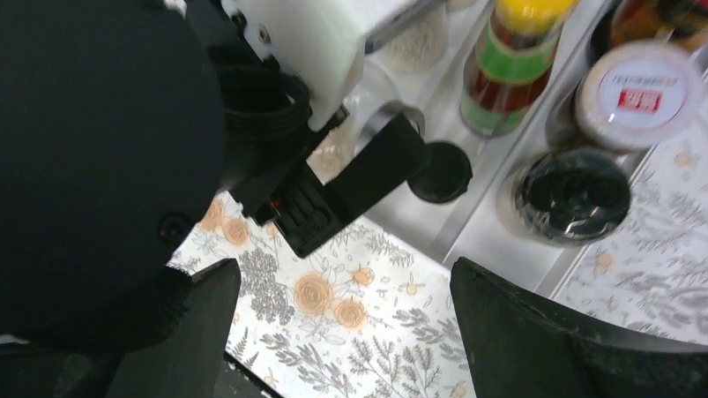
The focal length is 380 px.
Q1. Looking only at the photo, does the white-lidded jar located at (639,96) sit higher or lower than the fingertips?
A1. higher

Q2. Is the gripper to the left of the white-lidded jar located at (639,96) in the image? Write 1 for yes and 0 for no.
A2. 1

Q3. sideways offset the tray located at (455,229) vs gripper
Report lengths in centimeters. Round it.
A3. 10 centimeters right

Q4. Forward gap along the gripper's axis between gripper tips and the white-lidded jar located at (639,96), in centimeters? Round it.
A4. about 11 centimeters

